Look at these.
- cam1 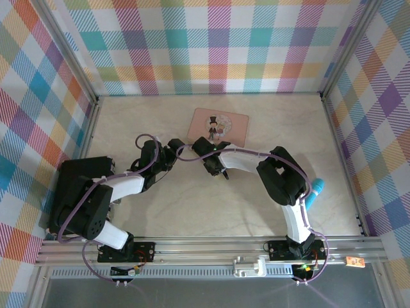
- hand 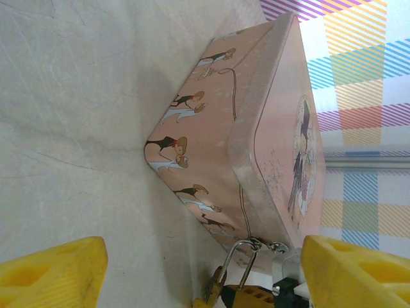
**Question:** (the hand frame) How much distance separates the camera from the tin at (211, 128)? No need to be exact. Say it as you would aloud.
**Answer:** one hundred sixty-two millimetres

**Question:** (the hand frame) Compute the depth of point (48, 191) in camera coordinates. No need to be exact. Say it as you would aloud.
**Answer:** one hundred thirty-one millimetres

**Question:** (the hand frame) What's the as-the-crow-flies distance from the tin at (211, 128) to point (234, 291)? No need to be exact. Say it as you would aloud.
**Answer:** one hundred seventy-four millimetres

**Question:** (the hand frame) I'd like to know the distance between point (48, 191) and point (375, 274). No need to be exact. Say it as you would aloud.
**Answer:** one hundred forty-three millimetres

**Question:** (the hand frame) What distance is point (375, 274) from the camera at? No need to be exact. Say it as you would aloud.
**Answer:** sixty-nine millimetres

